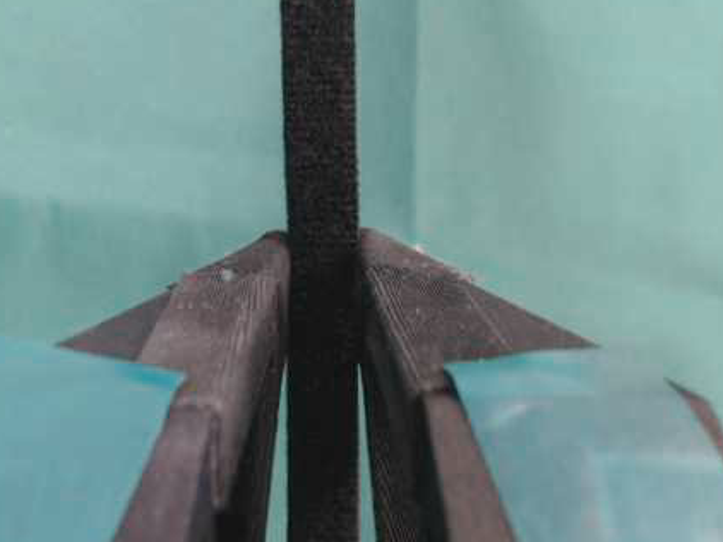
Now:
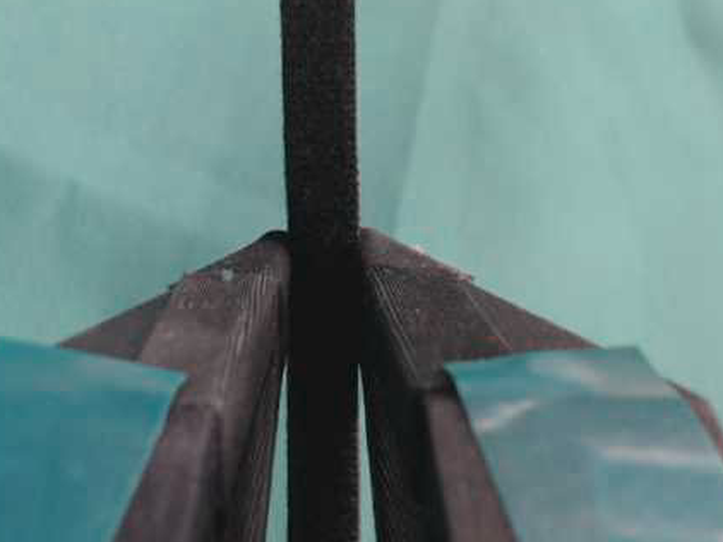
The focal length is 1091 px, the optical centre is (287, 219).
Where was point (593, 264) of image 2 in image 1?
[606, 129]
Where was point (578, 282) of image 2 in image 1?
[591, 155]
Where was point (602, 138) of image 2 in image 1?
out of view
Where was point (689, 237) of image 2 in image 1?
[719, 57]
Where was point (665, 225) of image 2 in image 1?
[687, 54]
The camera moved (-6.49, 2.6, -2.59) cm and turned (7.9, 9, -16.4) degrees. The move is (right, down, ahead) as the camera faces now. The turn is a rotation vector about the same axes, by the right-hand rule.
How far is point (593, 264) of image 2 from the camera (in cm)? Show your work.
In image 1: (606, 129)
Lens distortion: small
Without the rotation = (606, 129) rotated by (-7.9, -9, 16.4) degrees = (420, 345)
Shift in x = 420 - 593 = -173 px
Pixels from centre = 420 - 287 = 133 px
Depth = (focal length × move right - pixels from centre × move ahead) / shift = (1091 × (-6.49) - 133 × (-2.59)) / (-173) = (-7080.59 - (-344.47)) / (-173) = -6736.12 / (-173) = 38.9 cm
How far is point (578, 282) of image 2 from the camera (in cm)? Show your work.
In image 1: (591, 155)
Lens distortion: small
Without the rotation = (591, 155) rotated by (-7.9, -9, 16.4) degrees = (400, 366)
Shift in x = 400 - 578 = -178 px
Pixels from centre = 400 - 287 = 113 px
Depth = (focal length × move right - pixels from centre × move ahead) / shift = (1091 × (-6.49) - 113 × (-2.59)) / (-178) = (-7080.59 - (-292.67)) / (-178) = -6787.92 / (-178) = 38.1 cm
